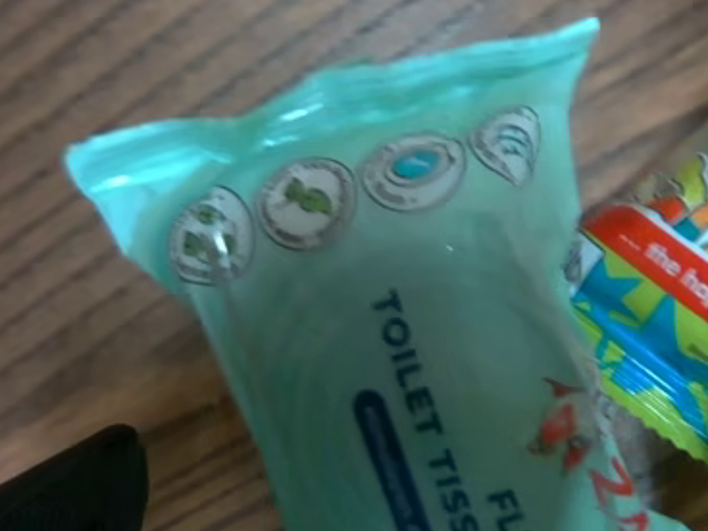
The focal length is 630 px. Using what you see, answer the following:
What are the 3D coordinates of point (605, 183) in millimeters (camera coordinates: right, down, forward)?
(52, -17, 123)

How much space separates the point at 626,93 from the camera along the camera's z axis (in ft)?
0.397

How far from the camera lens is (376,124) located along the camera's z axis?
0.298 ft

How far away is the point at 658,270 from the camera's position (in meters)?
0.101

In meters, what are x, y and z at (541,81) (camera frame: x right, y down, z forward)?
(0.028, -0.028, 0.090)

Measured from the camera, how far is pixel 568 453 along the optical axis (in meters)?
0.077

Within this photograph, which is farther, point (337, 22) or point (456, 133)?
point (337, 22)

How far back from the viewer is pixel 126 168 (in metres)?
0.105

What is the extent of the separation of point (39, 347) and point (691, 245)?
0.410ft

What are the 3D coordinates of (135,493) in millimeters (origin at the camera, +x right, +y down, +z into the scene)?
(-31, 33, 96)

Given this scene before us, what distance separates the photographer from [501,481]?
79 millimetres

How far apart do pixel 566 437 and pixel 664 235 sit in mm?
44

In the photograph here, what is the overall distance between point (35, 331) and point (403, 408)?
8.7 cm

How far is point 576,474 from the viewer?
77 millimetres

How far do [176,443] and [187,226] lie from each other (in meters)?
0.061

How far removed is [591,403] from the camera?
0.251ft

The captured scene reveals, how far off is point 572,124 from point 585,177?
0.011m

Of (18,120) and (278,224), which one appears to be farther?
(18,120)

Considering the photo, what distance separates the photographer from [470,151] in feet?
0.276

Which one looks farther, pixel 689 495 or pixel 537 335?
pixel 689 495
